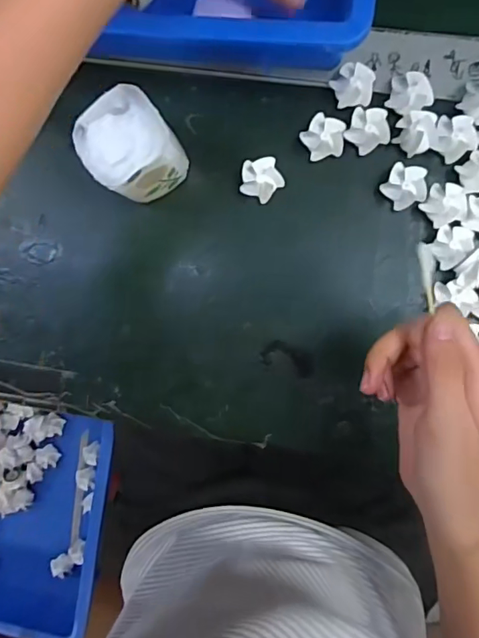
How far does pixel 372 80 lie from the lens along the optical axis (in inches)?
15.07

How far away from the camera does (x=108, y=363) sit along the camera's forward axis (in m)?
0.439

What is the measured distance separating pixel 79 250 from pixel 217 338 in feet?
0.479

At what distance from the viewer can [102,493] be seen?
2.124 ft

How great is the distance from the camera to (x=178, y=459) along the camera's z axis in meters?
0.586

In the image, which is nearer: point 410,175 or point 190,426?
point 410,175

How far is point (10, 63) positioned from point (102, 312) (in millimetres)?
243

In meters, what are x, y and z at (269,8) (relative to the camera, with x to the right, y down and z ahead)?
(0.022, -0.229, 0.364)

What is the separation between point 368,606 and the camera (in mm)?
465

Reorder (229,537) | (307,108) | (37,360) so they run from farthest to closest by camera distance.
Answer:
(229,537), (37,360), (307,108)

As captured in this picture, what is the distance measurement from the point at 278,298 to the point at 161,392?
0.132 m

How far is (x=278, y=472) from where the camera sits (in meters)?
0.560

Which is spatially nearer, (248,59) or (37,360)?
(248,59)

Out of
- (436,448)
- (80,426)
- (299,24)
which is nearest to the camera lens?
(436,448)

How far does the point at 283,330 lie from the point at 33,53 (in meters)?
0.262

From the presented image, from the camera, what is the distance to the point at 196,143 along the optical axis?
0.418 m

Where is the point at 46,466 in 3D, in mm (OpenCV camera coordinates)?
(-278, 213, 713)

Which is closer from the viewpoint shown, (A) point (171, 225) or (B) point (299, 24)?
(B) point (299, 24)

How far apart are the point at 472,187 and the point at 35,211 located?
1.206 feet

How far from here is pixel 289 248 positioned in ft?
1.339

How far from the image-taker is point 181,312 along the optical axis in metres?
0.431

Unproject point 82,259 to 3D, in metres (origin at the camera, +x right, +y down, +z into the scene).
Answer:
(-0.139, -0.053, 0.440)

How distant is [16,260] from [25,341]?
0.073 meters
